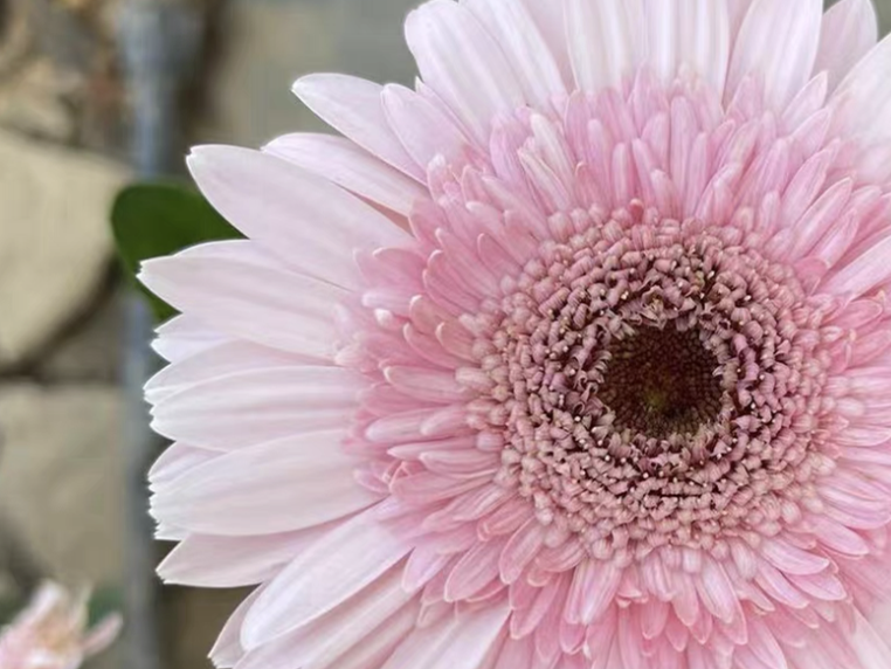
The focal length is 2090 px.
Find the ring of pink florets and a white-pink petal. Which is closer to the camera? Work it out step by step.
Ring of pink florets: at (584, 397), depth ~ 26.0 cm
White-pink petal: at (268, 488), depth ~ 23.2 cm
Compare the depths: 23.2 < 26.0
Closer: white-pink petal
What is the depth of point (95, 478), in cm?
45.4
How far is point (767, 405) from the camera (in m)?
0.26
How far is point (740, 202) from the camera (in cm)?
24.7
